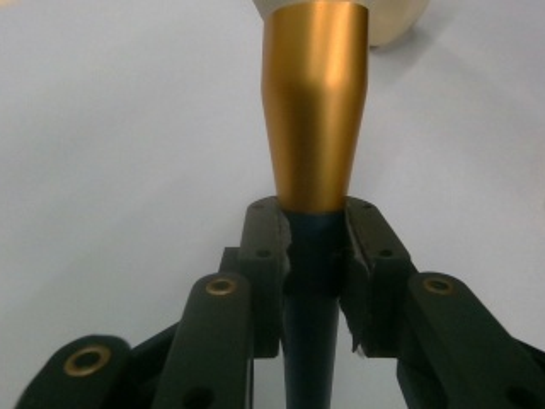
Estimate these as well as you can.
**Who is nearer to the camera, the gold ferrule seen at 310,109 or the spot at 511,297?**
The gold ferrule seen at 310,109.

**From the camera, how far is the spot at 493,60?**
310 mm.

**Taking depth into account, what's the distance between the gold ferrule seen at 310,109 and the spot at 511,297?**
186 mm.

